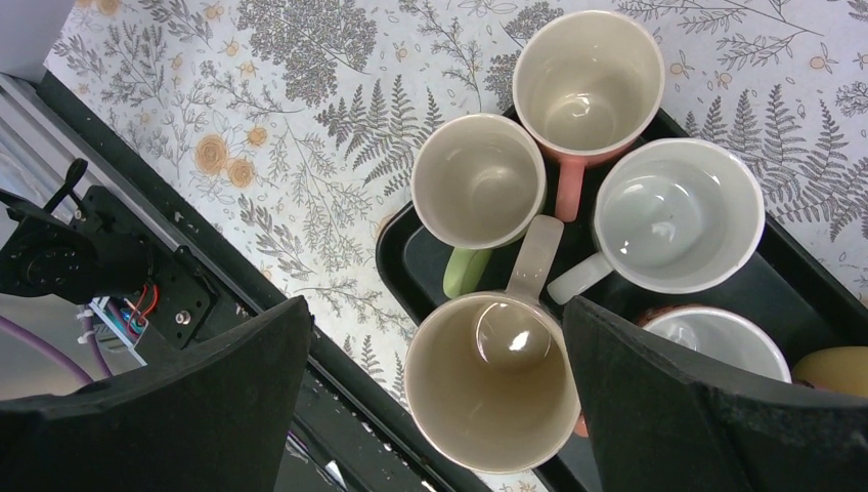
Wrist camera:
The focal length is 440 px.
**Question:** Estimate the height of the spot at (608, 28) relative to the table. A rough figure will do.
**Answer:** about 95 millimeters

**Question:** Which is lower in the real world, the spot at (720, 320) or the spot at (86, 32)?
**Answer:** the spot at (86, 32)

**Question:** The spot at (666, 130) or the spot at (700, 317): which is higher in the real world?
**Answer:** the spot at (700, 317)

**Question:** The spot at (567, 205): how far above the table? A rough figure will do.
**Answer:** about 88 millimeters

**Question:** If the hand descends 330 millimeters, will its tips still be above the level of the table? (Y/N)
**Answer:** N

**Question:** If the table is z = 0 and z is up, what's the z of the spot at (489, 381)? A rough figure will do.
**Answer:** about 80 millimeters

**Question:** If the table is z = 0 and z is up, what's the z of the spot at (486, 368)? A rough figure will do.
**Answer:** about 72 millimeters

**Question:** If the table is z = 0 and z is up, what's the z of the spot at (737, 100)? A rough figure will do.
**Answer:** about 0 millimeters

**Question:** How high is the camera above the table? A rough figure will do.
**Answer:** about 362 millimeters

